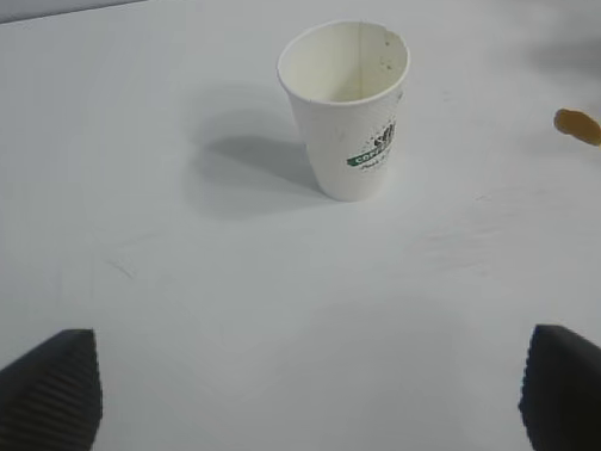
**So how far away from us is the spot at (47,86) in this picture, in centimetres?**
About 63.4 cm.

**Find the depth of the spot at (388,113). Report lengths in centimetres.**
It's roughly 40.9 cm from the lens.

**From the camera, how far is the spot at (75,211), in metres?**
Its depth is about 0.521 m.

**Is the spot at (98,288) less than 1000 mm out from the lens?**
yes

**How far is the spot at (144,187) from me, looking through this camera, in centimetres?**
Its depth is about 52.8 cm.

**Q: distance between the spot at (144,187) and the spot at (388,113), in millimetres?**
I'd say 229 mm.

